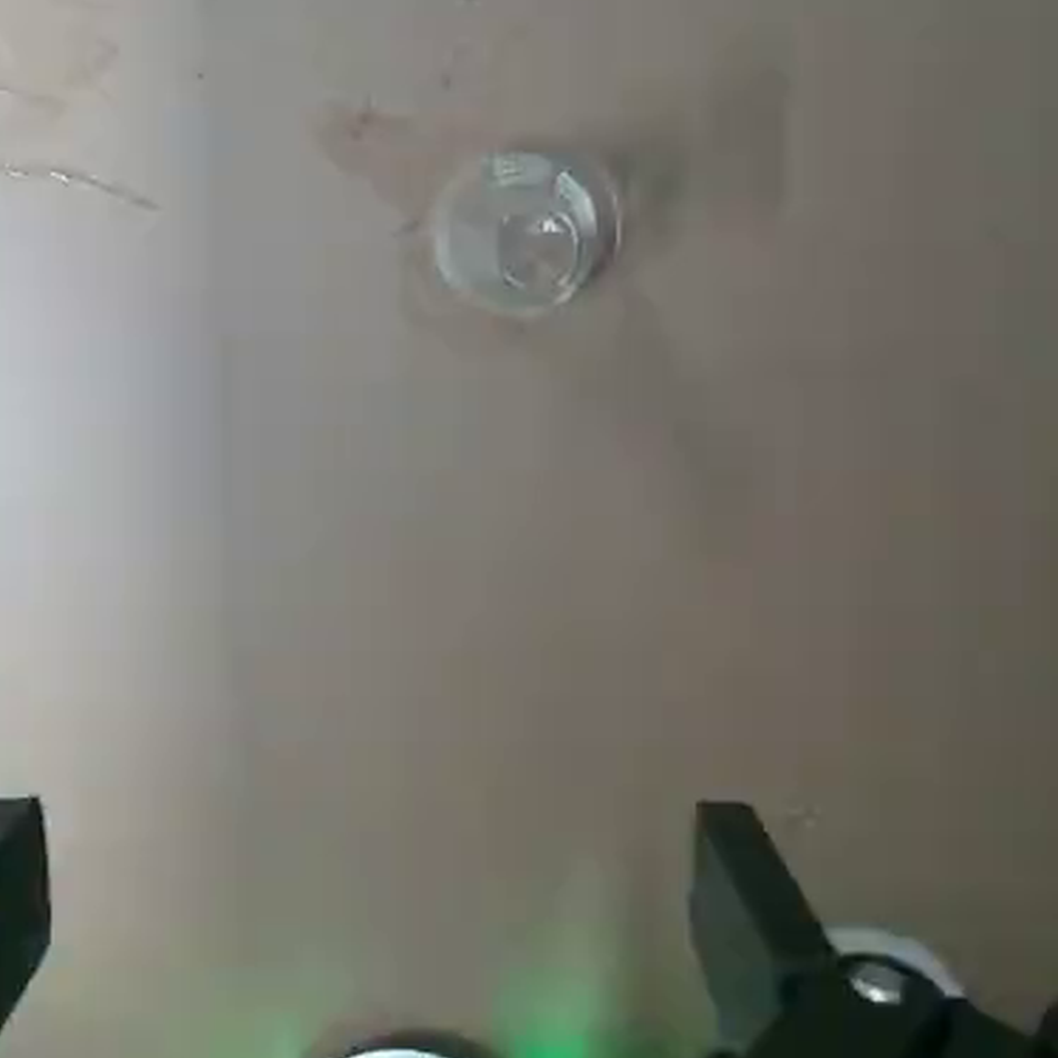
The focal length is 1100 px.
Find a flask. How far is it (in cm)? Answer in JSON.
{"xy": [521, 233], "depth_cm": 57.2}
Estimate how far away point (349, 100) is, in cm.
56.0
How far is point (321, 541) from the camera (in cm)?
61.0
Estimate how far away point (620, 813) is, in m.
0.645
